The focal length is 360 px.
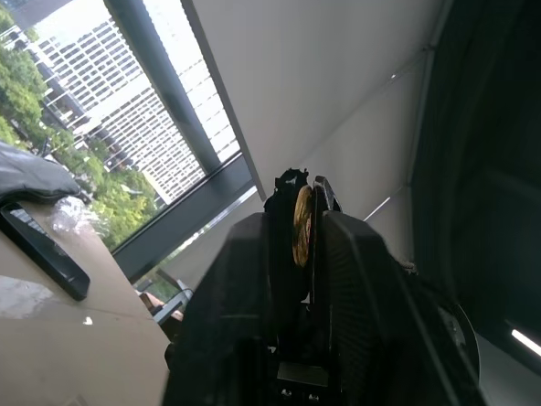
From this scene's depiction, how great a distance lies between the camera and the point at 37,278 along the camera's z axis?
44.9cm

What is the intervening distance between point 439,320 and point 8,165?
67.6 centimetres

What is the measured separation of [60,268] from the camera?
500mm

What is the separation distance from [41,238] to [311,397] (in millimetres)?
528

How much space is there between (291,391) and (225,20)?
1006 mm

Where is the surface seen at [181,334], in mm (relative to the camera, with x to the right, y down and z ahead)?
(-16, 24, 65)

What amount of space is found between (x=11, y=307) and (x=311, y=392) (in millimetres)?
357

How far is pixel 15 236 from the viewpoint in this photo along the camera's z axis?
459 mm

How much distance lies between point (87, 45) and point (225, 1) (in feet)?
1.91

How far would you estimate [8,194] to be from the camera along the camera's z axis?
1.681 ft

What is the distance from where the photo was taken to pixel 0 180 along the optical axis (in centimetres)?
51.0

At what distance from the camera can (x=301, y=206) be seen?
0.349 ft

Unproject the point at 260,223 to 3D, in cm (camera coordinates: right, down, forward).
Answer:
(-0.2, 0.5, 8.7)

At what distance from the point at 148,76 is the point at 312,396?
1415 mm

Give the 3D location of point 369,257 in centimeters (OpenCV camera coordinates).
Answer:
(2.0, 1.1, 7.2)

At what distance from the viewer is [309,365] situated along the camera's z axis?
135mm

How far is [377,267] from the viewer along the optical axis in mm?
70

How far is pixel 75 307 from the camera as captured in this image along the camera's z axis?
0.48m
